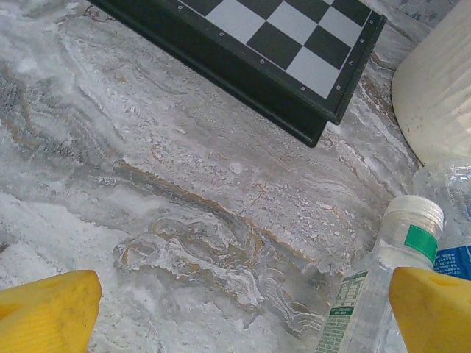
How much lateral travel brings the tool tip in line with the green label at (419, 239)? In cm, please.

right: 12.4 cm

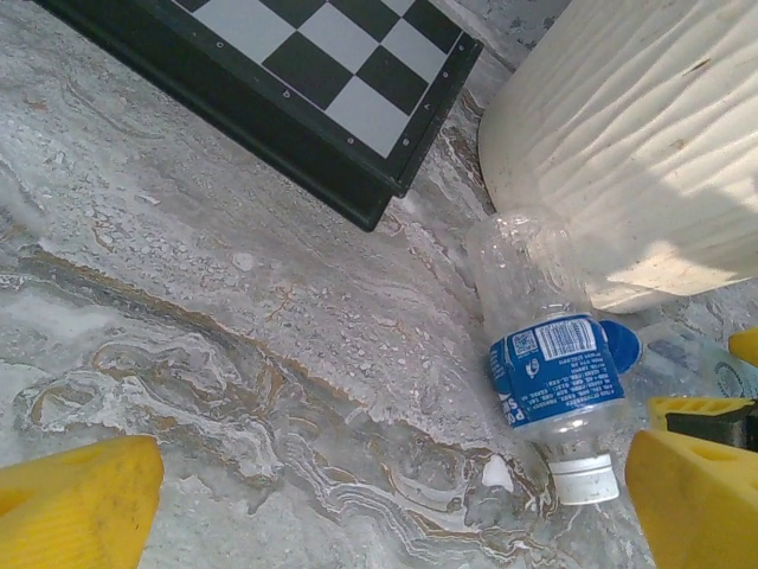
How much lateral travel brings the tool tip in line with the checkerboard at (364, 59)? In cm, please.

left: 1.6 cm

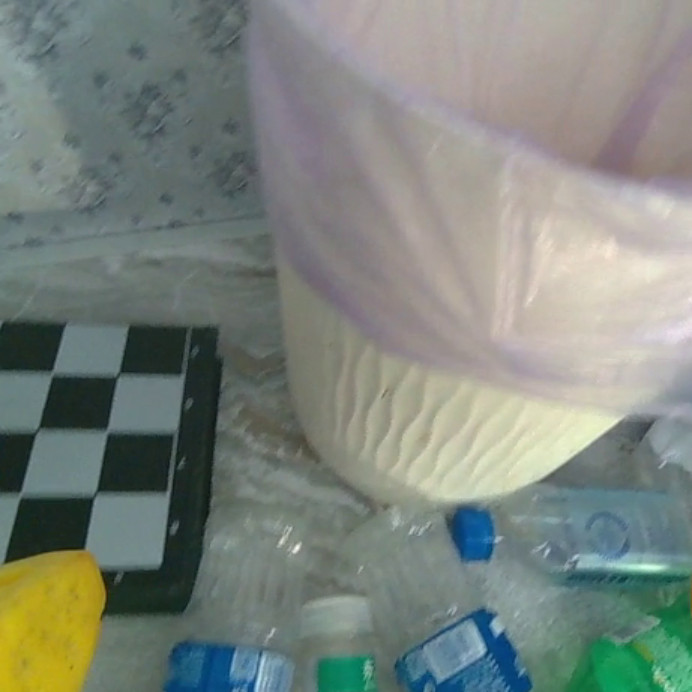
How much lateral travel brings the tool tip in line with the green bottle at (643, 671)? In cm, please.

right: 13.5 cm

